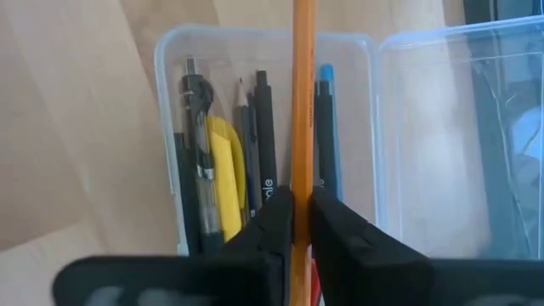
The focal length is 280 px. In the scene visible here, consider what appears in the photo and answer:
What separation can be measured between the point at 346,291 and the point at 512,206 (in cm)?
32.5

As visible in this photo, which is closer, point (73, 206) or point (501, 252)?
point (73, 206)

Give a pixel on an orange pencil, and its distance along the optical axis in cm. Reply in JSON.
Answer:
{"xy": [301, 101], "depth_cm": 8.8}

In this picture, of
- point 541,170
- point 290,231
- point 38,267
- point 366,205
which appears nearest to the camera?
point 290,231

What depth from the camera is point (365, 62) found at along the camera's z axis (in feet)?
0.66

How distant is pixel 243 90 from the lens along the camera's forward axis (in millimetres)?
159

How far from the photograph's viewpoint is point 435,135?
24.2 cm

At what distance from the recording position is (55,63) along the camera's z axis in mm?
120

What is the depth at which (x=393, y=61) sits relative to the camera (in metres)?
0.21

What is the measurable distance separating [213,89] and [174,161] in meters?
0.04

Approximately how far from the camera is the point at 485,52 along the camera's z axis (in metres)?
0.26

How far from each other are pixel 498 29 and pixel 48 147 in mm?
358

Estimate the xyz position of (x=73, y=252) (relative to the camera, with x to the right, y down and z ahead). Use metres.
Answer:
(-0.091, 0.046, 0.125)

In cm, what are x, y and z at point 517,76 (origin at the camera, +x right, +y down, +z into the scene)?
(24.3, -7.6, 26.8)

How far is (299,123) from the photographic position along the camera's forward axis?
0.292 ft

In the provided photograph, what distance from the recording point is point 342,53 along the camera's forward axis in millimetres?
190

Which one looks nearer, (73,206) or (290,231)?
(290,231)

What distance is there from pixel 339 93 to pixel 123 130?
136 millimetres

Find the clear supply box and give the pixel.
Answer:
(195, 44)
